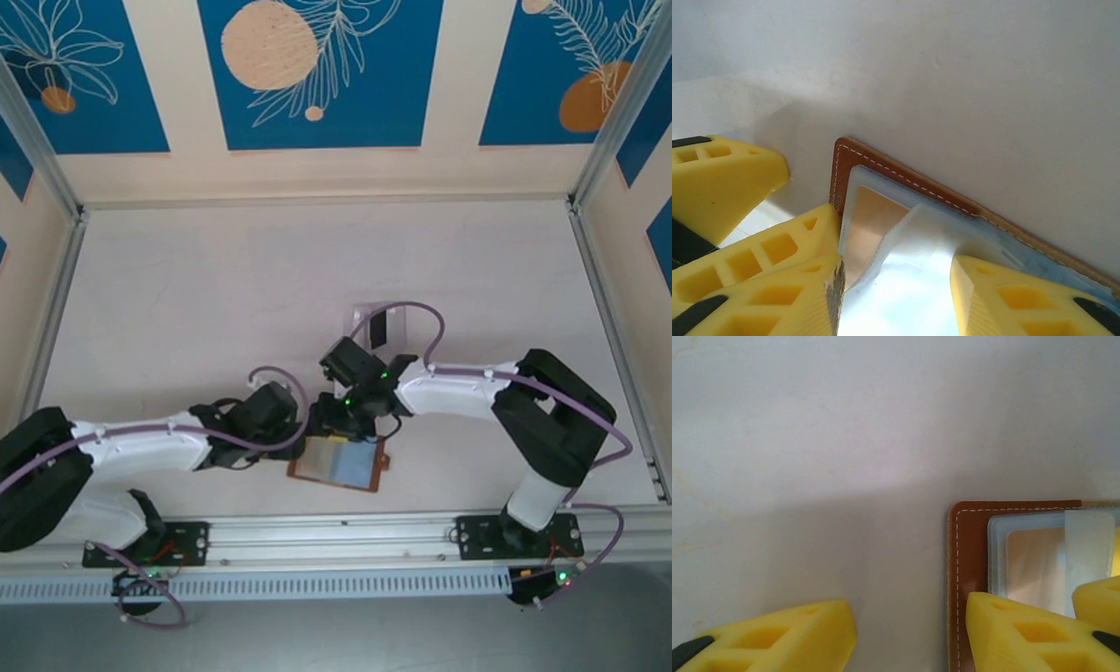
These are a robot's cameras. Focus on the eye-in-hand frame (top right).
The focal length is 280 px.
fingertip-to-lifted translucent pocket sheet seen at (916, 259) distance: 0.012 meters
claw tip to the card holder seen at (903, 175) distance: 0.031 meters
